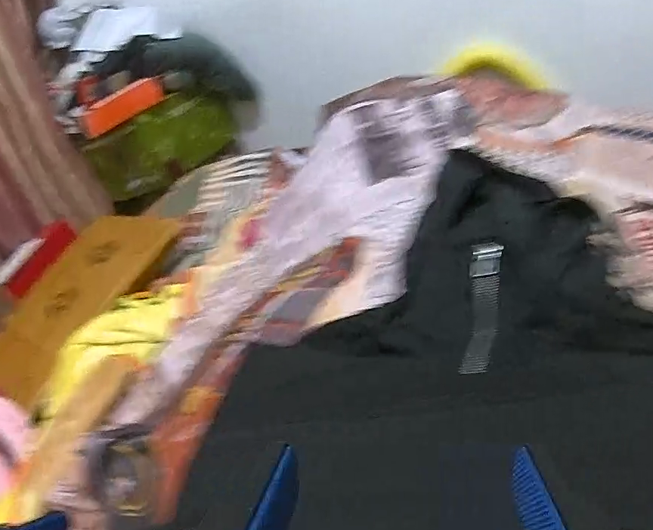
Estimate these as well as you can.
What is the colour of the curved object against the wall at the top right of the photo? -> Bright yellow
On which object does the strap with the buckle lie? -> On the black item
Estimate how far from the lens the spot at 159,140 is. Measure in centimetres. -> 151cm
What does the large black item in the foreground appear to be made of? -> It appears to be made of fabric.
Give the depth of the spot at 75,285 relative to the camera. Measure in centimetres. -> 84cm
